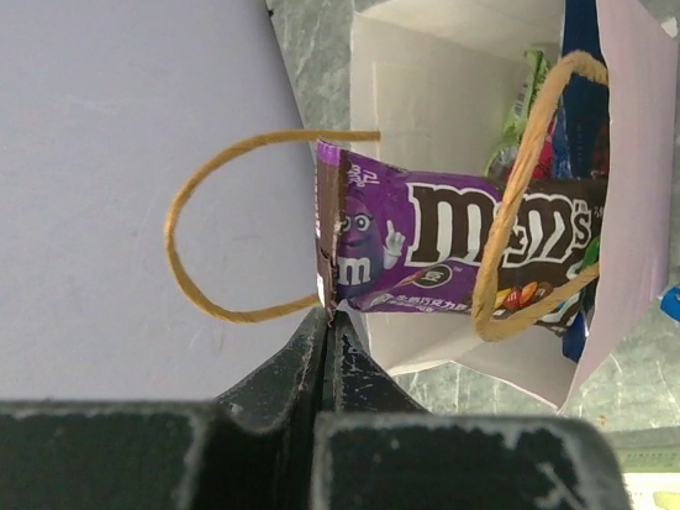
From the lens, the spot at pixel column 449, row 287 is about 15.1 centimetres away.
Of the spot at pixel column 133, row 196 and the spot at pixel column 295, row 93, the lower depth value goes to the spot at pixel column 133, row 196.
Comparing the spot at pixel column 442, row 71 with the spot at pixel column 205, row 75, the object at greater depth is the spot at pixel column 205, row 75.
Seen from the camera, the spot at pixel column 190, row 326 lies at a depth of 42.0 centimetres.
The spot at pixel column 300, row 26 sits 50.3 centimetres from the camera.
